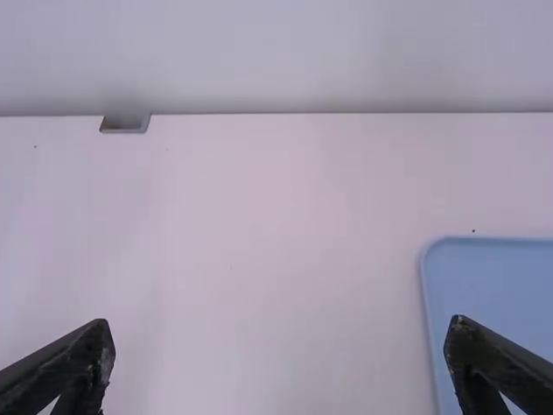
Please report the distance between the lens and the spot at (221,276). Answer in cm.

34.2 cm

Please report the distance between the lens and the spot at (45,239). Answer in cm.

37.3 cm

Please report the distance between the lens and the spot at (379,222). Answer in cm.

36.0 cm

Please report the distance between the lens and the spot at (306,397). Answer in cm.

28.6 cm

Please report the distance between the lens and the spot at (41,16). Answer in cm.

36.8 cm

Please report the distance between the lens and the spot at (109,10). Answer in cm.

35.8 cm

